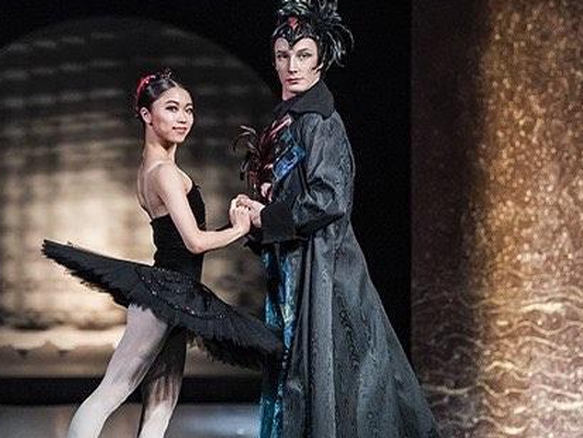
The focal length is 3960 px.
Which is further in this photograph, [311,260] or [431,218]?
[431,218]

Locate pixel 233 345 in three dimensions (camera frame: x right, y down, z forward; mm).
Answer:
(-136, 297, 9317)

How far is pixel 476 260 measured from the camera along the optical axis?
15.6m

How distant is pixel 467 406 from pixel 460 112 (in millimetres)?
1160

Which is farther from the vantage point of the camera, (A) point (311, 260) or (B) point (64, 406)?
(B) point (64, 406)

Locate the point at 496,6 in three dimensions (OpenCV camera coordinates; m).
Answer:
(0.80, -0.83, 15.51)

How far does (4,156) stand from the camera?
1732 centimetres

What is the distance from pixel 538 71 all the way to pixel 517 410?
1.33 metres

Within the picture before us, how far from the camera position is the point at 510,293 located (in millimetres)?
15524

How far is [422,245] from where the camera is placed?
1578 centimetres

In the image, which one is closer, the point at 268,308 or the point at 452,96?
the point at 268,308

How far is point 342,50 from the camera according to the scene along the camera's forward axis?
9.87m

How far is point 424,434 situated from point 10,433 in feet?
25.1

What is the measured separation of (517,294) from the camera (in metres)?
15.5

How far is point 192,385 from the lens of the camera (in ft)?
57.2

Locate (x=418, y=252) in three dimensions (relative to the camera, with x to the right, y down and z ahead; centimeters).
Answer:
(51, 13, 1580)

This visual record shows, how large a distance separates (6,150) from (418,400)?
7877 mm

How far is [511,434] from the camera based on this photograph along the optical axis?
15.5 m

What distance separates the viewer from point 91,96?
1740 cm

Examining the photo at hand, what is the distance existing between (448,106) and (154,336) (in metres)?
6.33

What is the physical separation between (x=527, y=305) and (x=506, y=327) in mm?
143
